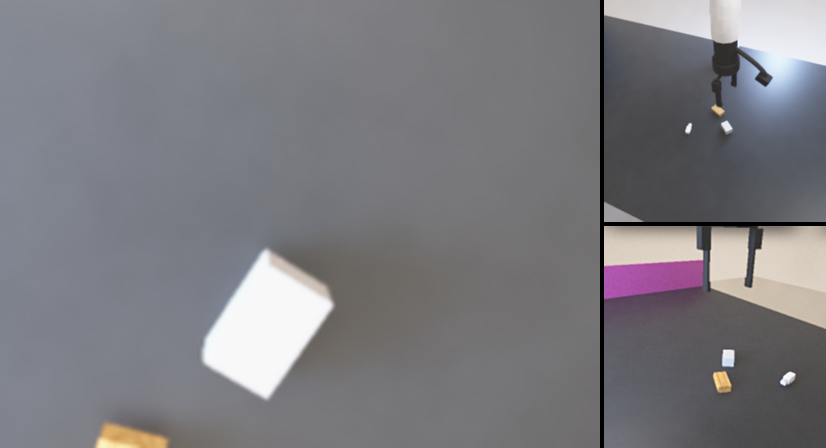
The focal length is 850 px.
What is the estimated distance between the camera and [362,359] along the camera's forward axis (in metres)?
0.348

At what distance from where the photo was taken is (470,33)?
322 mm

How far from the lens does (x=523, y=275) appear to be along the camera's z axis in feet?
1.130

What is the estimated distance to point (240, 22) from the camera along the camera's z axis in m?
0.315

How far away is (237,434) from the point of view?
35.1cm

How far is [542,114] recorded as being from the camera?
33.1cm

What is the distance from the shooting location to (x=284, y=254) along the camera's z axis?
13.19 inches

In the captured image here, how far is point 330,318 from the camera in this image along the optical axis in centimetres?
34.3
